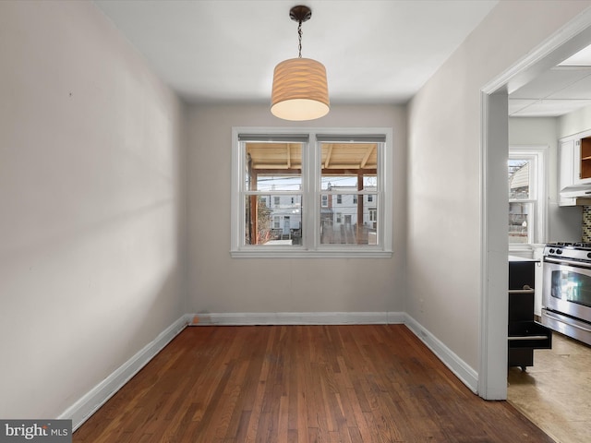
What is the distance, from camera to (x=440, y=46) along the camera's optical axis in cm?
261

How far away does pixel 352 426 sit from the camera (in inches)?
75.5

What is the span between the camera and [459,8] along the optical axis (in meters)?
2.14

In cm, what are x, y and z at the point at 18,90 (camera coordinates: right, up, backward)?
(-135, 64, -154)

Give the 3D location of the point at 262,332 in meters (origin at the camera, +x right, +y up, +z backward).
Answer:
(-0.37, -1.26, -3.57)

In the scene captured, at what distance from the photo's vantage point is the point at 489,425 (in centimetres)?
193

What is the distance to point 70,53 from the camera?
6.21ft

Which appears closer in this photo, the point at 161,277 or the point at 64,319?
the point at 64,319

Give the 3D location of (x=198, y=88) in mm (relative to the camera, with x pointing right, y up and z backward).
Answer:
(-1047, 1434, -3391)

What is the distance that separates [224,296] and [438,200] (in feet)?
8.62

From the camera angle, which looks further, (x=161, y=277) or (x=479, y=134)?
(x=161, y=277)

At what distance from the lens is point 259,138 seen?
3.88m

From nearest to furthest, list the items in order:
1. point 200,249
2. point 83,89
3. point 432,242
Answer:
point 83,89 < point 432,242 < point 200,249

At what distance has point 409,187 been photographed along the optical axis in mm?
3762

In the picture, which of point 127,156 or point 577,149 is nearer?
point 127,156

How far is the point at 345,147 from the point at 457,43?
1673 millimetres

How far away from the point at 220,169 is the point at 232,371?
2.28 meters

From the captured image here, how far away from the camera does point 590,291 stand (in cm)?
314

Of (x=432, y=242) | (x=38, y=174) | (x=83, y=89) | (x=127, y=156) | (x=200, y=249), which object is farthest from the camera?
(x=200, y=249)

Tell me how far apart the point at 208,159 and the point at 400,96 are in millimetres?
2381

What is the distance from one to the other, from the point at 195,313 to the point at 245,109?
8.41ft

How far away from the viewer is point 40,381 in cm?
167

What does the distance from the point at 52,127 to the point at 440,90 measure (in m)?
3.03
